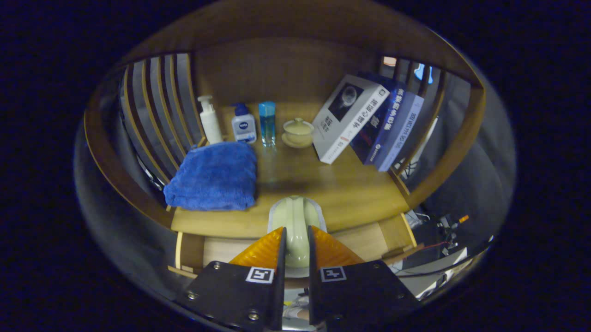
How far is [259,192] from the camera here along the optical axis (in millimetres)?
303

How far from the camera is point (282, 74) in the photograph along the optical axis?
326 mm

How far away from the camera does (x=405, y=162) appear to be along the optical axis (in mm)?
305

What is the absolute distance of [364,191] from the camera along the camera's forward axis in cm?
32.4

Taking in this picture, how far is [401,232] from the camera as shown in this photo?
0.910ft

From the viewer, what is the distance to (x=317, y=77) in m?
0.345

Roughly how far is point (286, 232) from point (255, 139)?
1.183ft

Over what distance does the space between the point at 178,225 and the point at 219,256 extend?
0.139m

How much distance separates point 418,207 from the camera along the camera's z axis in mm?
908

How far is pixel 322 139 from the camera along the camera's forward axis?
38.0 centimetres

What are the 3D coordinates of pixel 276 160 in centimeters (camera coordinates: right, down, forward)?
(-5.7, -3.4, 37.9)

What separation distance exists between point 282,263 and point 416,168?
127.1cm

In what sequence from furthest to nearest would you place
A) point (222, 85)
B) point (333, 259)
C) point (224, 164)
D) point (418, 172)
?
point (418, 172) > point (222, 85) > point (224, 164) > point (333, 259)

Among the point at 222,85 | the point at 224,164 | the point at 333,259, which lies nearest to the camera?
the point at 333,259

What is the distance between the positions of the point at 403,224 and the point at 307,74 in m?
0.511

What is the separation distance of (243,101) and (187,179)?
0.955ft

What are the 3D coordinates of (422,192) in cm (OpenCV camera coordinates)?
(27.0, 5.0, 24.8)

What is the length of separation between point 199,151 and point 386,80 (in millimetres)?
455

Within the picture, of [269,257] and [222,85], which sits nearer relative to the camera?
[269,257]

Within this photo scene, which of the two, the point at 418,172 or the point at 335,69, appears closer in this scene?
the point at 335,69

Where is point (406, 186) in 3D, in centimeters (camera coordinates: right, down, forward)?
(27.0, 4.2, 31.2)

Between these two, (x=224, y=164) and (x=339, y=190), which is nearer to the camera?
(x=224, y=164)

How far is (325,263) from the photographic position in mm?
77
